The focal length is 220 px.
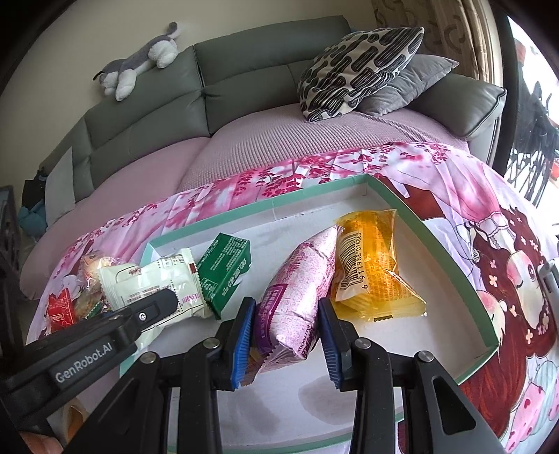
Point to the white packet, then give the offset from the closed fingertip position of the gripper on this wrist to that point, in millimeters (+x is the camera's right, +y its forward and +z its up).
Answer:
(154,286), offset (-95, 6, 7)

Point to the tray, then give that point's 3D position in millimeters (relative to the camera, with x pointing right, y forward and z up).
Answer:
(434, 329), at (116, 127, -64)

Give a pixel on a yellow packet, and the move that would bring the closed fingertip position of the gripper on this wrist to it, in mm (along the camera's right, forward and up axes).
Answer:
(374, 272), offset (54, -8, 21)

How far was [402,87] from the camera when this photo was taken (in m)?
0.39

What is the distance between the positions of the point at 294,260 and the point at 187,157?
27.40 inches

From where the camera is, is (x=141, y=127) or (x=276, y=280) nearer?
(x=276, y=280)

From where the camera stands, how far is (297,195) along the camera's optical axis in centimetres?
24.0

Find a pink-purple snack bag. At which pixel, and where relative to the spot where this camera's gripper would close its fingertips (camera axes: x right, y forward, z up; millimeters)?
[297, 297], offset (6, -24, 11)

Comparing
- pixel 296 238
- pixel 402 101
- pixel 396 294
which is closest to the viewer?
pixel 396 294

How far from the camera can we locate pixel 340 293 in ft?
0.41

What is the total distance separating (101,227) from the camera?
38.1 centimetres

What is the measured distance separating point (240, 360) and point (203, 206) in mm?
282

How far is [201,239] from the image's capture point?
248 mm

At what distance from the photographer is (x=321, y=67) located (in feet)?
1.39

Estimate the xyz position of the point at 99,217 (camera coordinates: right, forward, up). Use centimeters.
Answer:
(-55.5, 46.7, 8.8)

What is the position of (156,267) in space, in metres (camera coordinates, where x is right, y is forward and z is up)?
(-0.094, 0.139, -0.016)

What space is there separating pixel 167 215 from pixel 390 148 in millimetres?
413

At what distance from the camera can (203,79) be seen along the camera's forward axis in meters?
0.74

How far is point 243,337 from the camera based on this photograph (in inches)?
3.33

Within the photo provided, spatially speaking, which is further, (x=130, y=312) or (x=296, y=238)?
(x=296, y=238)

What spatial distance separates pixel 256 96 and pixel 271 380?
93.3 centimetres
